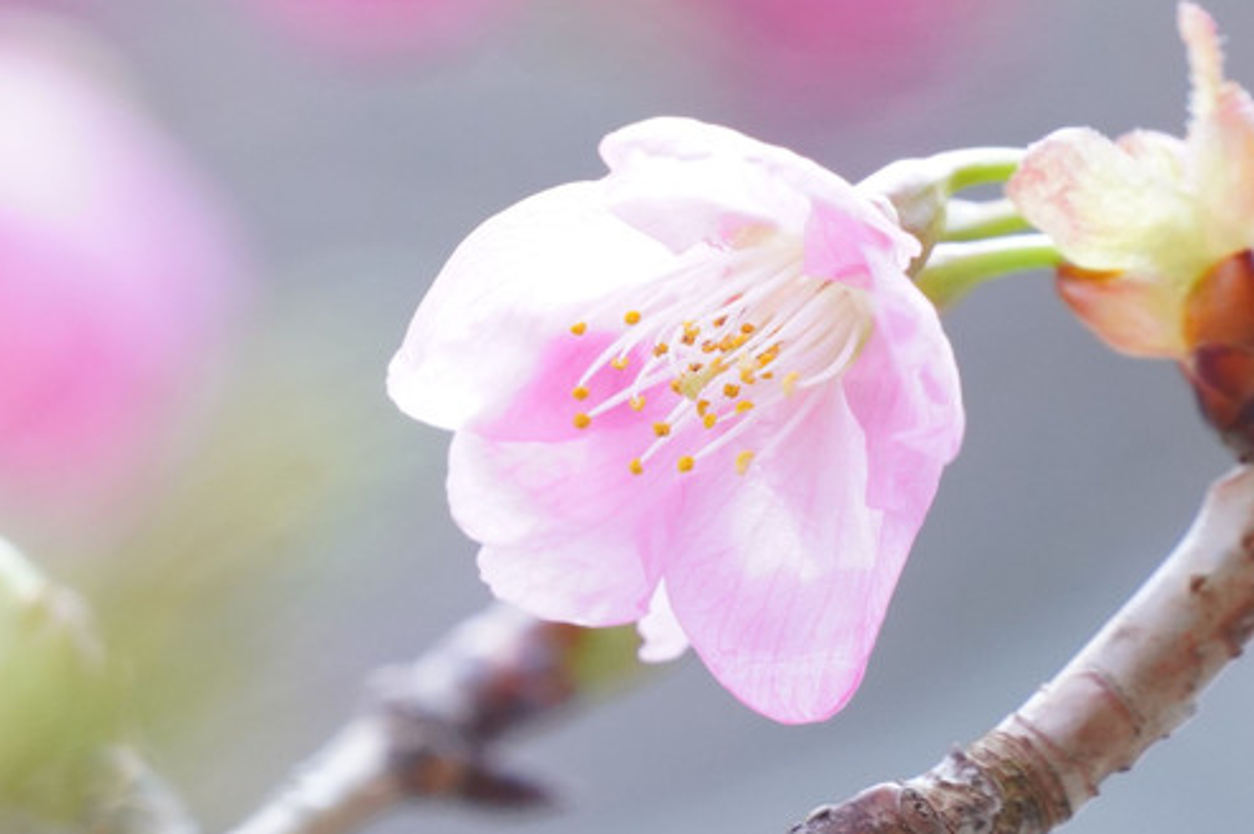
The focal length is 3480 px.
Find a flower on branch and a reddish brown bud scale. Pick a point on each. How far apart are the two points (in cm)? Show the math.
Flower on branch: pixel (695, 405), depth ≈ 16.7 cm
Reddish brown bud scale: pixel (1250, 359), depth ≈ 15.5 cm
Difference in the image plane ≈ 2.4 cm
Depth difference = 16.7 - 15.5 = 1.2 cm
Distance = √(difference in the image plane² + depth difference²) = √(2.4² + 1.2²) = 2.7 cm
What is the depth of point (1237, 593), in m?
0.147
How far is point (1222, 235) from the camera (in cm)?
15.6
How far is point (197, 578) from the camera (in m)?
0.179
